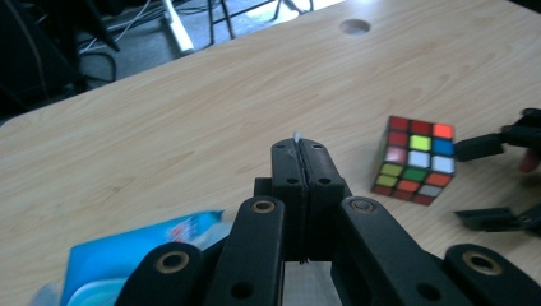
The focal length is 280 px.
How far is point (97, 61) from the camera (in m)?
1.49
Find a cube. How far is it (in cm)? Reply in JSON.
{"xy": [414, 163], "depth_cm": 22.8}
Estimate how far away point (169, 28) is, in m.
1.61
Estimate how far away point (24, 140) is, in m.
0.37
